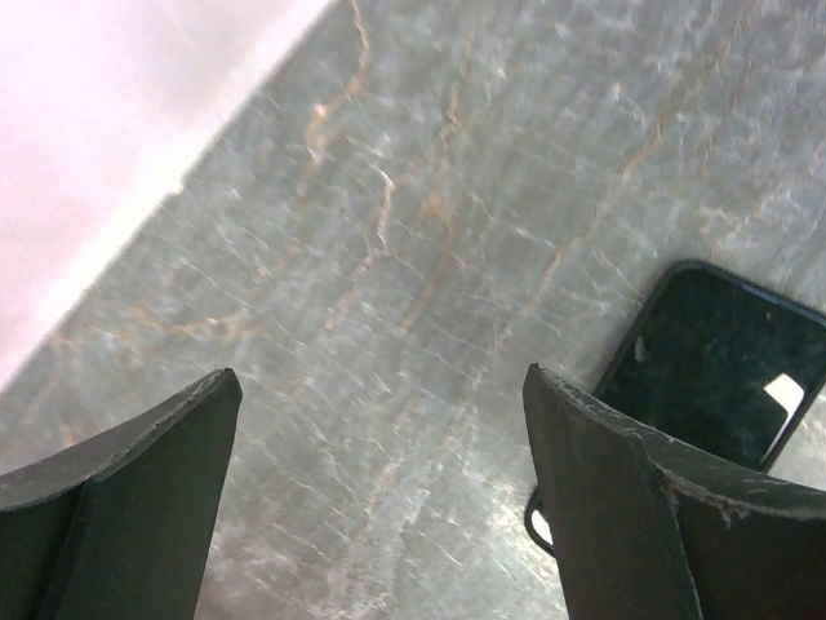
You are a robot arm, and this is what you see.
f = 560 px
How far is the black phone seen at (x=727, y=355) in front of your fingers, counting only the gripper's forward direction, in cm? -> 5.4 cm ahead.
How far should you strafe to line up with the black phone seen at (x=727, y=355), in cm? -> About 14.6 cm to the right.
